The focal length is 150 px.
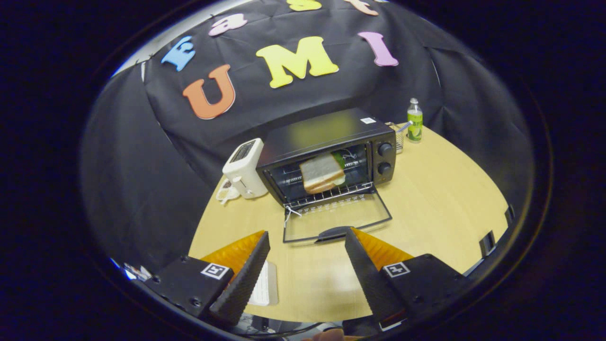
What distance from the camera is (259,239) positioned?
123mm

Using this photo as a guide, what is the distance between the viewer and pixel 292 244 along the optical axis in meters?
0.34

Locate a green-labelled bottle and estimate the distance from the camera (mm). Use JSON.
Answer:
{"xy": [414, 121], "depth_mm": 433}

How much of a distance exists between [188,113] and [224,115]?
0.851 feet

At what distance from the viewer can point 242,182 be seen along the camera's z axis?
46.5cm

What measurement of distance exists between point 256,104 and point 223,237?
66.6cm

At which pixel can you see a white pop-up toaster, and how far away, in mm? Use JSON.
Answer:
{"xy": [244, 168], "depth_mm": 441}

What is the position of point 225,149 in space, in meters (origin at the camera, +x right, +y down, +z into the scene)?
(-0.457, -0.146, 0.752)

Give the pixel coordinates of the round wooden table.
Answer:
(444, 203)

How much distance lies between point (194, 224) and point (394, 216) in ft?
3.55

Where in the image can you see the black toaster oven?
(328, 156)

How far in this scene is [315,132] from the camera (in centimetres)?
40.4

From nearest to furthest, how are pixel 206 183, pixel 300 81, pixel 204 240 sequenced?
pixel 204 240
pixel 300 81
pixel 206 183

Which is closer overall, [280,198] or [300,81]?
[280,198]

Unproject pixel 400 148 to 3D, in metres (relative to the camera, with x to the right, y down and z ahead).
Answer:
(0.343, -0.101, 0.480)

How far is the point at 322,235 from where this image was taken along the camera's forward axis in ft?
1.08

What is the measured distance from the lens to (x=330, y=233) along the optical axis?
32.9cm

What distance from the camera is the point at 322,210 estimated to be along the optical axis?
40.6 cm

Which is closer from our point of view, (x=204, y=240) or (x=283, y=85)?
(x=204, y=240)

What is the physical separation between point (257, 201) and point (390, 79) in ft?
3.15

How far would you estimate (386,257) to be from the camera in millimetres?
83
